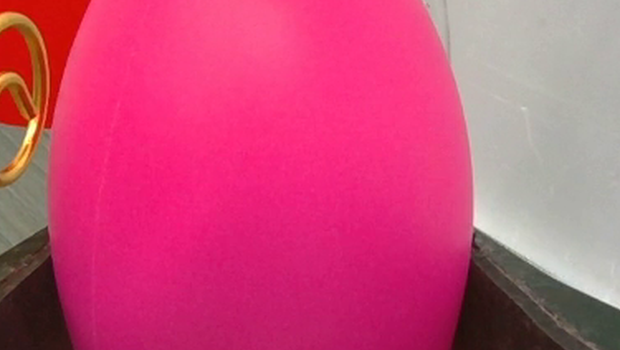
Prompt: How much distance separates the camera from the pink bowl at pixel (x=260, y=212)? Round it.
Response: 0.09 meters, roughly.

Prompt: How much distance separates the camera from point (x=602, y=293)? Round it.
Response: 0.46 meters, roughly.

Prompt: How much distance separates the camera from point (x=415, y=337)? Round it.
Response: 0.09 meters, roughly.

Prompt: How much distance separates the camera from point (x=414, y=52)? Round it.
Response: 0.10 meters, roughly.

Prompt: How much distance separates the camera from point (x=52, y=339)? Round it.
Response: 0.11 meters, roughly.

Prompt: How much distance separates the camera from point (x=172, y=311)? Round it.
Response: 0.10 meters, roughly.

